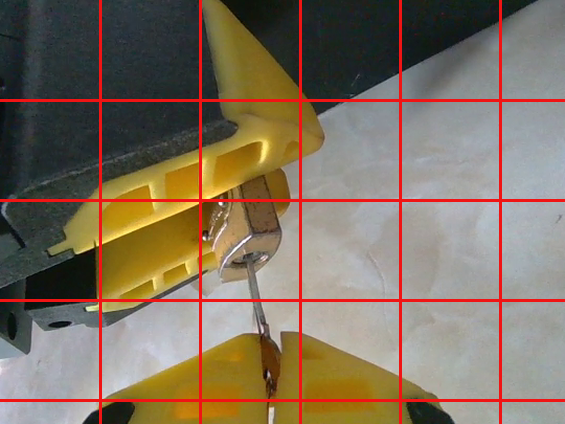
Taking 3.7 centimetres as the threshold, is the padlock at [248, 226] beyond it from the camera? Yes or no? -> Yes.
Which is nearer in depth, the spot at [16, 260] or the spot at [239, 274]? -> The spot at [16, 260].
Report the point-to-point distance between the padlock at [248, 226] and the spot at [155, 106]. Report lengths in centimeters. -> 3.4 centimetres.
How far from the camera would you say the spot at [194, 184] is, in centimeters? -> 8.2 centimetres.
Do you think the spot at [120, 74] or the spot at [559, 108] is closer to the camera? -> The spot at [120, 74].
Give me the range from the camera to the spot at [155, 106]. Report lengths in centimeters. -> 6.7 centimetres.
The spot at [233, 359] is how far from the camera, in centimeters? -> 7.9 centimetres.
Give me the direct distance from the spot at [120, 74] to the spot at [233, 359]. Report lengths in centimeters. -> 5.6 centimetres.
